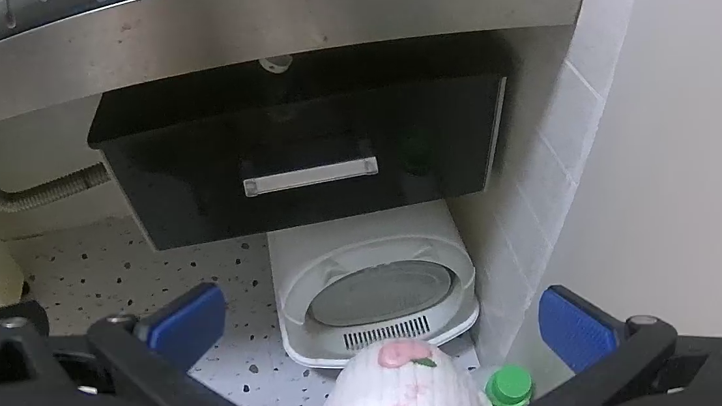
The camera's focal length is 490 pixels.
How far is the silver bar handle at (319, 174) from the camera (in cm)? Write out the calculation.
Real size: about 14.1 cm
Opposite edges: (244, 188), (377, 164)
Apparent size = sqrt((377 - 244)^2 + (188 - 164)^2) = 135 px
Distance from the camera = focal length * real size / apparent size = 490 * 14.1 / 135 = 51.2 cm
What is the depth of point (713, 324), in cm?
26.8
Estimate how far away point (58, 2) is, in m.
0.286
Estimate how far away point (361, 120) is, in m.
0.499
